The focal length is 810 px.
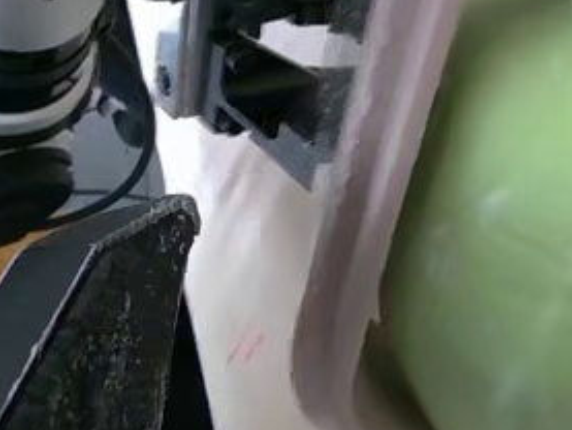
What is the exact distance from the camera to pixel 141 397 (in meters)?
0.084

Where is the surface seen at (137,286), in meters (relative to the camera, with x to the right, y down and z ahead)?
(-0.015, 0.007, 0.084)

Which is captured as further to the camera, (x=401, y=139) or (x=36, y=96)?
(x=36, y=96)

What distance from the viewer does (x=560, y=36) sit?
0.196ft

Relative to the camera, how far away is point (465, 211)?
0.205ft

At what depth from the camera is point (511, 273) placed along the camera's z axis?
0.060 meters

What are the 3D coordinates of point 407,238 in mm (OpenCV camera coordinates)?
(10, 2, 68)

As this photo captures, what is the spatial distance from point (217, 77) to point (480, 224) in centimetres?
9.9

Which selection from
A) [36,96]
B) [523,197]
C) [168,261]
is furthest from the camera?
[36,96]

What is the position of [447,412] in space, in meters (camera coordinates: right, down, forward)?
(0.014, 0.017, 0.069)

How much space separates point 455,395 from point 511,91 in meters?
0.026

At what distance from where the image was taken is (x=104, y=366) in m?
0.076

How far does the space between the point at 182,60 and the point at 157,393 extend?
0.260ft

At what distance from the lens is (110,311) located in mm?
77

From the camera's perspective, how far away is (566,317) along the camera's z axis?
59 mm

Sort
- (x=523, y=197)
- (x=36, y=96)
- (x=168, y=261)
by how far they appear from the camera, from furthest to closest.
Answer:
(x=36, y=96) → (x=168, y=261) → (x=523, y=197)

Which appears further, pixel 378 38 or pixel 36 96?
pixel 36 96

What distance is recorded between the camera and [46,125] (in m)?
0.328

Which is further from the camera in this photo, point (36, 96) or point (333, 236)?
point (36, 96)

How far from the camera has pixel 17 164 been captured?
0.335 m

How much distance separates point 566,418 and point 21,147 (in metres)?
0.303
